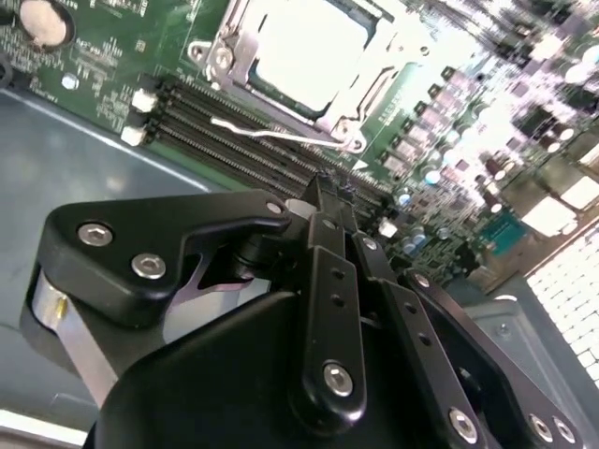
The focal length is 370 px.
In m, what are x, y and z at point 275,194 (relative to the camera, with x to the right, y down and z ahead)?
(-0.013, -0.017, 0.222)

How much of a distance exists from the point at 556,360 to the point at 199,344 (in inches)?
7.17

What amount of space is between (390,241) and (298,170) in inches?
3.11

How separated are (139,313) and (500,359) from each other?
87mm

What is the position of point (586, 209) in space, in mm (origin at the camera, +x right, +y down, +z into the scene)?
(150, -7, 190)

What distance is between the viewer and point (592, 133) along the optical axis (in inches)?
7.49

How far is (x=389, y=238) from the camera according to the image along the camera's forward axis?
240mm

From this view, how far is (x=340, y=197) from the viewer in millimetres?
148

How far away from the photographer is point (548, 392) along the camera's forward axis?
16.0cm

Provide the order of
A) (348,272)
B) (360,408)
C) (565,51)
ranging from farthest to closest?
1. (565,51)
2. (348,272)
3. (360,408)

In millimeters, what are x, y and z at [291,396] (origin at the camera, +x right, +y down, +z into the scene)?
(-1, 29, 62)

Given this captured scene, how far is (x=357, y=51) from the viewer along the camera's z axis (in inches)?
6.74

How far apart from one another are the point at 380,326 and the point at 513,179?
16.8cm

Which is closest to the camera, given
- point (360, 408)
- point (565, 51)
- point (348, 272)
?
point (360, 408)

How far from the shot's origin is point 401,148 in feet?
0.648

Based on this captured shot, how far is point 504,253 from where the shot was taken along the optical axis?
0.226 metres

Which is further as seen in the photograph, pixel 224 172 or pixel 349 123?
pixel 224 172

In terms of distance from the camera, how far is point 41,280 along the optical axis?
72 mm

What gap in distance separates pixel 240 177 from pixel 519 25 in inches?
6.13

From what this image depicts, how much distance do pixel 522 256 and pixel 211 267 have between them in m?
0.190

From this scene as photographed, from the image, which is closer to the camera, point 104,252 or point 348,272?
point 104,252

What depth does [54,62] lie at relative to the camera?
184mm

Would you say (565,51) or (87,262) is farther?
(565,51)
